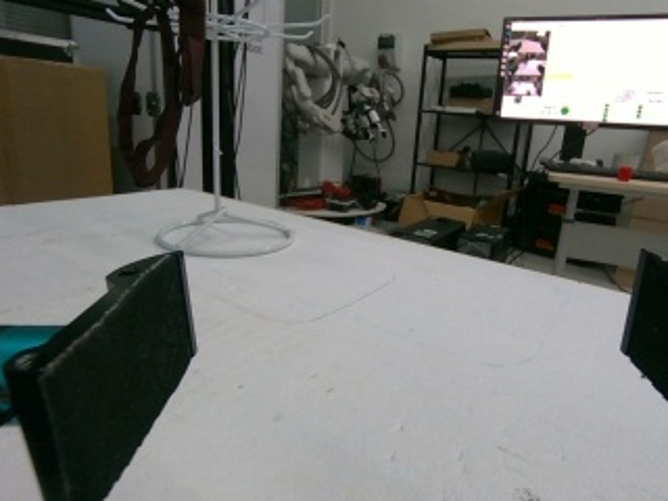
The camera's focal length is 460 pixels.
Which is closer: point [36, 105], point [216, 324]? Point [216, 324].
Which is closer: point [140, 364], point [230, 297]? Point [140, 364].
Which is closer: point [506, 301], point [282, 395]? Point [282, 395].
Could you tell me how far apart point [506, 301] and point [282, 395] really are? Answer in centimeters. 20.8 cm.
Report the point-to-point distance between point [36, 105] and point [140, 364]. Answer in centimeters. 207.4 cm.
